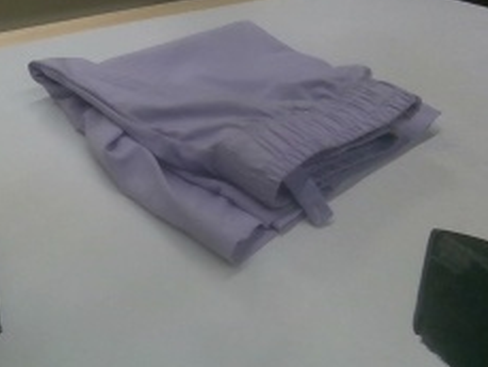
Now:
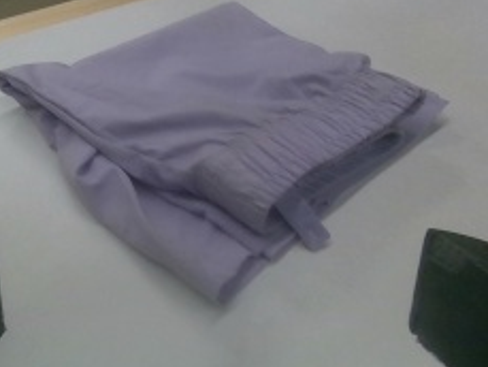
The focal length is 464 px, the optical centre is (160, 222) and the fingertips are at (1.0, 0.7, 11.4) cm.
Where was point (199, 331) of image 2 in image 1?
[212, 287]
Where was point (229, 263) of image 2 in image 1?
[242, 228]
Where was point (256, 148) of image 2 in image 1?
[270, 132]
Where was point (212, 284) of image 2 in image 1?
[227, 244]
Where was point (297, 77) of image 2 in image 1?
[306, 82]
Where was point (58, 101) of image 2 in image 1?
[89, 88]
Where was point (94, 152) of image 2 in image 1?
[121, 133]
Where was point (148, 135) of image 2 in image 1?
[171, 120]
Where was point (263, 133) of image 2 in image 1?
[276, 122]
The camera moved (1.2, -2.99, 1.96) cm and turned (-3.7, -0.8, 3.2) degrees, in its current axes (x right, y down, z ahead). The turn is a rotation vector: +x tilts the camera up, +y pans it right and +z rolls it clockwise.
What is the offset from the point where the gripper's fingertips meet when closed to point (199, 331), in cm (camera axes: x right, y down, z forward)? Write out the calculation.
Same point in image 1: (212, 287)
Lens distortion: small
Without the rotation = (212, 287) rotated by (3.7, 0.8, -3.2) degrees = (221, 254)
Parallax in y = 254 − 331 = -77 px
Pixels from centre = 254 − 222 = 32 px
Depth = (focal length × move down − pixels from centre × move ahead) / parallax = (464 × (-2.99) − 32 × 1.96) / (-77) = (-1387.36 − 62.72) / (-77) = -1450.08 / (-77) = 18.8 cm
Right of the camera = (x − centre x) × depth / focal length = (199 − 160) × 18.8 / 464 = 1.6 cm
Down from the camera = (y − centre y) × depth / focal length = (331 − 222) × 18.8 / 464 = 4.4 cm
Offset = (right, down, depth) − fingertips = (1.6, 4.4, 18.8) − (1.0, 0.7, 11.4) = (0.6, 3.7, 7.4) cm
Would closing now pinch that exact spot? no
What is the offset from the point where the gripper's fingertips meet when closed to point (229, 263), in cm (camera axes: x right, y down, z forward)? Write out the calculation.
Same point in image 1: (242, 228)
Lens distortion: small
Without the rotation = (242, 228) rotated by (3.7, 0.8, -3.2) degrees = (248, 193)
Parallax in y = 193 − 263 = -70 px
Pixels from centre = 193 − 222 = -29 px
Depth = (focal length × move down − pixels from centre × move ahead) / parallax = (464 × (-2.99) − (-29) × 1.96) / (-70) = (-1387.36 − (-56.84)) / (-70) = -1330.52 / (-70) = 19.0 cm
Right of the camera = (x − centre x) × depth / focal length = (229 − 160) × 19.0 / 464 = 2.8 cm
Down from the camera = (y − centre y) × depth / focal length = (263 − 222) × 19.0 / 464 = 1.7 cm
Offset = (right, down, depth) − fingertips = (2.8, 1.7, 19.0) − (1.0, 0.7, 11.4) = (1.8, 1.0, 7.6) cm
Would closing now pinch that exact spot? no
